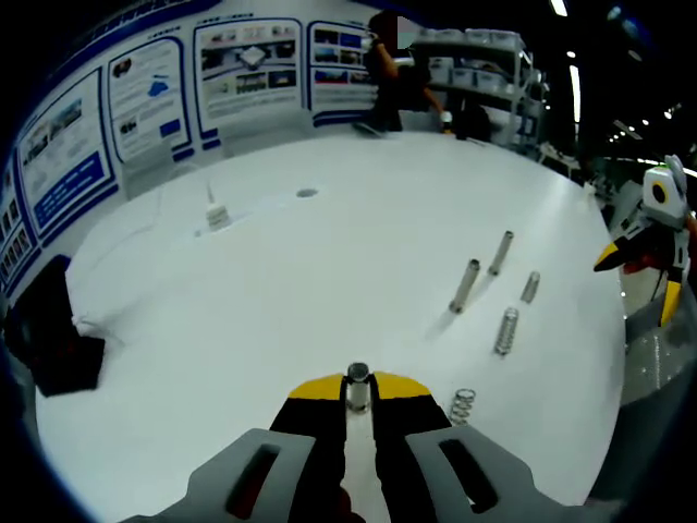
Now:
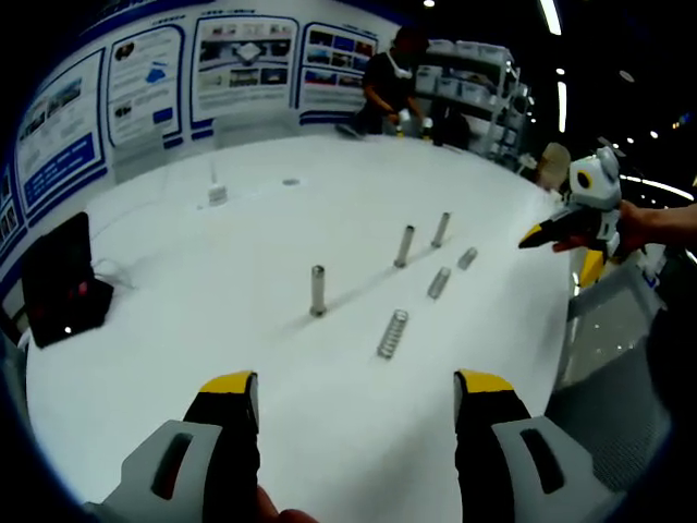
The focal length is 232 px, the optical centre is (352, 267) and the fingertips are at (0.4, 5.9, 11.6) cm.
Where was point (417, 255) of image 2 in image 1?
[475, 291]
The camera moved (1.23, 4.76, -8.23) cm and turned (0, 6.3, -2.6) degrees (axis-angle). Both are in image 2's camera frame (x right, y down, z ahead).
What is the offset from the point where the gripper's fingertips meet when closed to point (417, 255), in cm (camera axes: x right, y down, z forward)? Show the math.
Same point in image 1: (475, 291)
Lens distortion: small
With the camera's turn undone = (475, 291) rotated by (0, -6.3, 2.6) degrees = (443, 295)
Parallax in y = 295 - 255 = 40 px
Pixels from centre = 295 - 267 = 28 px
Depth = (focal length * move down - pixels from centre * move ahead) / parallax = (232 * 4.76 - 28 * (-8.23)) / 40 = (1104.32 - (-230.44)) / 40 = 1334.76 / 40 = 33.4 cm
Right of the camera ~ 9.8 cm
Down from the camera ~ -1.7 cm
Offset = (right, down, depth) - fingertips = (9.8, -1.7, 33.4) - (0.4, 5.9, 11.6) = (9.4, -7.6, 21.8) cm
If I closed now, would that point be between the fingertips? no
